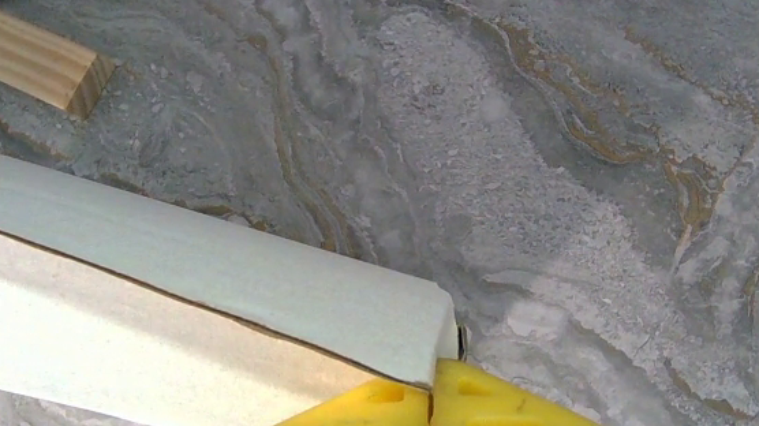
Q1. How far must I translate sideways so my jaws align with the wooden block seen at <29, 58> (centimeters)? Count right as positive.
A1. -17.6

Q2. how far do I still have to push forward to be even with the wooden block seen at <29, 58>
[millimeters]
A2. 169

